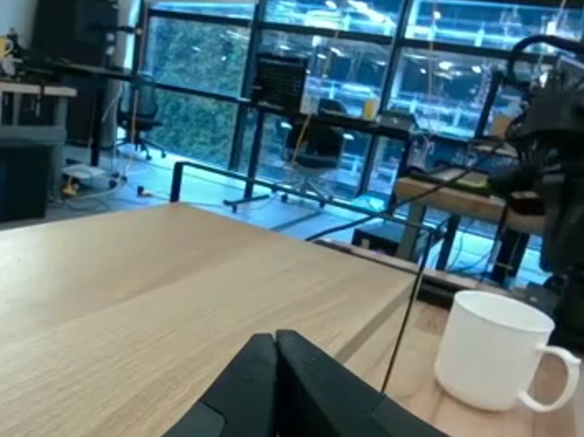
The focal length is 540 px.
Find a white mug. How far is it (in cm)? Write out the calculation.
Pixel: (498, 331)
Endpoints: (496, 409), (525, 305)
Apparent size = sqrt((525 - 496)^2 + (409 - 305)^2) = 108 px
Physical size: about 10.2 cm
Distance from the camera = focal length * physical size / apparent size = 540 * 10.2 / 108 = 51.0 cm
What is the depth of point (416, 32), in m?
4.171
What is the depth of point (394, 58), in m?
4.234
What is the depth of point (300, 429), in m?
0.083
